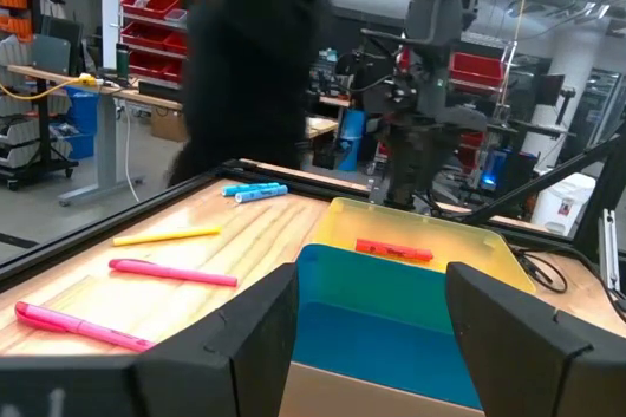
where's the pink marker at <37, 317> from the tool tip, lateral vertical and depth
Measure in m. Left by 0.267 meters, down by 0.134 meters, forward by 0.173 meters
